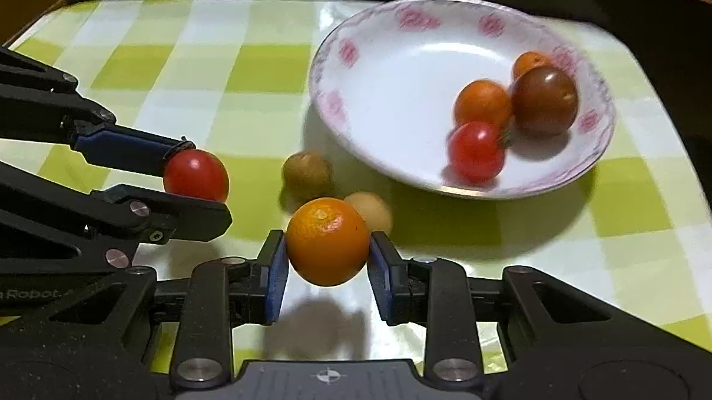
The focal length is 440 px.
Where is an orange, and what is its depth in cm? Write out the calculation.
Pixel: (326, 235)
Opposite edges: (306, 204), (348, 279)
Apparent size = sqrt((348 - 306)^2 + (279 - 204)^2) = 86 px
Actual size: about 2.7 cm
Depth = focal length * actual size / apparent size = 440 * 2.7 / 86 = 13.8 cm
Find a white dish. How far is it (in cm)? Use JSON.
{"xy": [388, 75], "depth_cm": 28.4}
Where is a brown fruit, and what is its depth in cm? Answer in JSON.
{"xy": [545, 102], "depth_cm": 21.9}
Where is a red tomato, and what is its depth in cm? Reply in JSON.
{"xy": [192, 173], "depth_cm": 16.7}
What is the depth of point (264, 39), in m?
0.33
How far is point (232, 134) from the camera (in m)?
0.26
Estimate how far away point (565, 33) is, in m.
0.32
